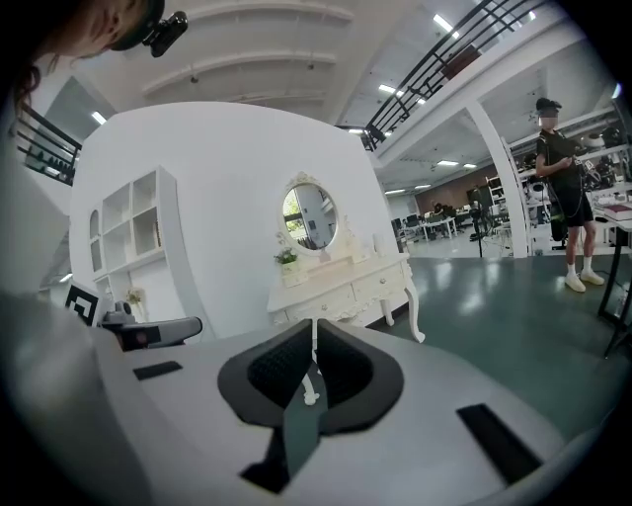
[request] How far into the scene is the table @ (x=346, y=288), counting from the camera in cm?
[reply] 82.7 cm
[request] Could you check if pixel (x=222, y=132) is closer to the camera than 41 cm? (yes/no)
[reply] No
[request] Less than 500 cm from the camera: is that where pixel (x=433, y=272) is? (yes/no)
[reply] Yes
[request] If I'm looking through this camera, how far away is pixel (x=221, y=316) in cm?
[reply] 97.9 cm
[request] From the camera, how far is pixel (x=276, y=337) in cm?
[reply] 8.3 cm
